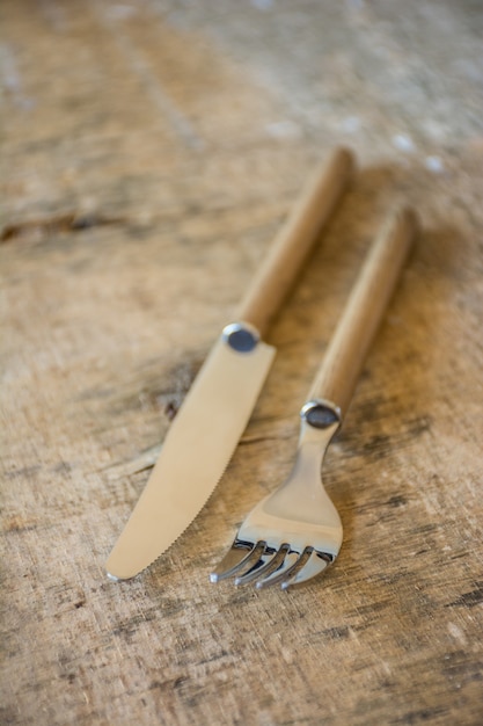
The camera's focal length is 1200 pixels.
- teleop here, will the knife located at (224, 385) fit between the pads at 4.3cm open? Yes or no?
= yes
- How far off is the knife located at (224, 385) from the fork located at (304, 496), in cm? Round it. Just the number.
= 6
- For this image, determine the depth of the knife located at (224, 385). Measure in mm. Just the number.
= 449
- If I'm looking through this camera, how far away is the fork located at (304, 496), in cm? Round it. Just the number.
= 41
